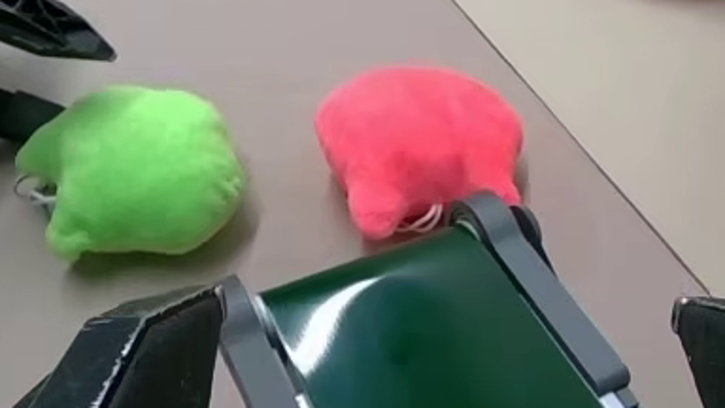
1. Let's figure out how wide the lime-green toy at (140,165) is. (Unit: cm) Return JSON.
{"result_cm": 7.9}
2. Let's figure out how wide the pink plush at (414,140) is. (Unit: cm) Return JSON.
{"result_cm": 9.2}
